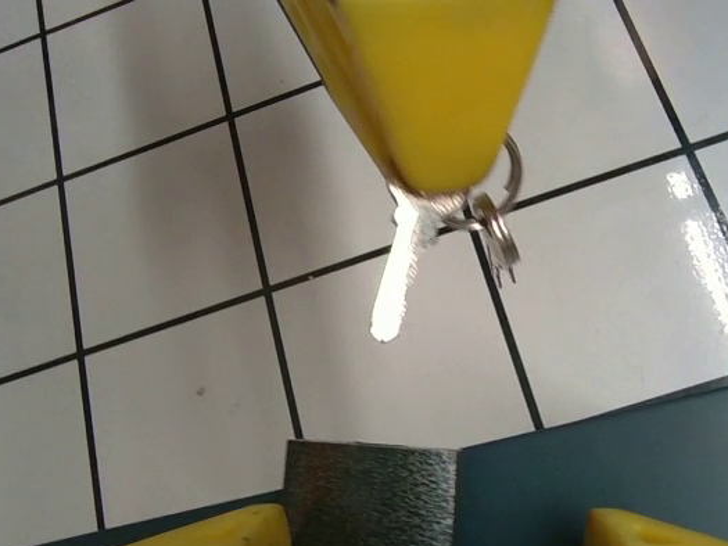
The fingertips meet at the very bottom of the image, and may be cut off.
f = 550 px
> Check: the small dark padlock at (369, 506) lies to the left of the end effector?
yes
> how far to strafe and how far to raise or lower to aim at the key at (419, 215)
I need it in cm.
0.3 cm to the left, 4.7 cm up
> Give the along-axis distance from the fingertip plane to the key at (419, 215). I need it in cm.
3.3 cm
